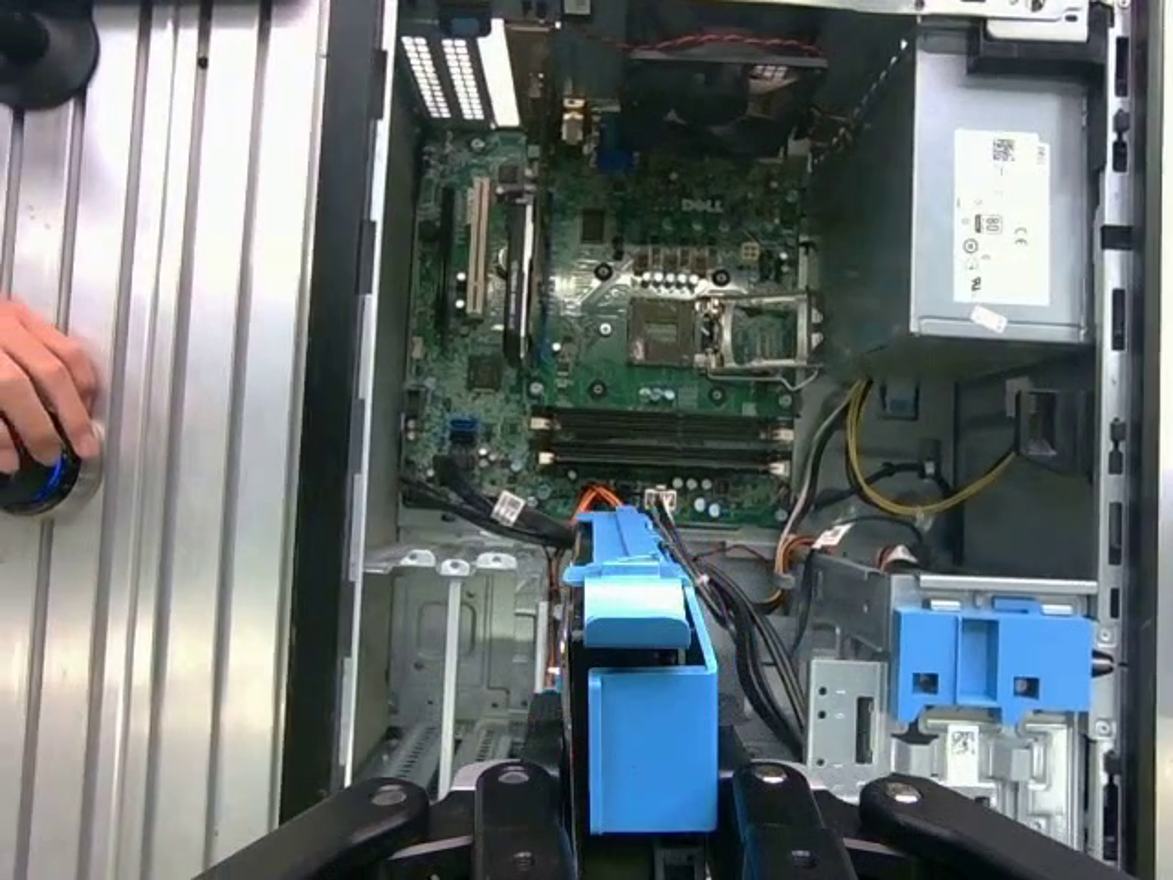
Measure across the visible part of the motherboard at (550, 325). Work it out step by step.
Actual size ≈ 24.5 cm
Endpoints: (410, 315), (809, 344)
Size in pixels = √((809 - 410)² + (344 - 315)²) = 400 px
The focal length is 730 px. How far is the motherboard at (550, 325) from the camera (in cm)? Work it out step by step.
Depth = focal length · actual size / size in pixels = 730 · 24.5 / 400 = 44.7 cm
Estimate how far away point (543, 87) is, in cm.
40.9
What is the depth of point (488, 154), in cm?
46.2
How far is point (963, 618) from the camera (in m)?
0.300
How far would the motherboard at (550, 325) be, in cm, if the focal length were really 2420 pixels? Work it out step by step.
Depth = focal length · actual size / size in pixels = 2420 · 24.5 / 400 = 148.2 cm
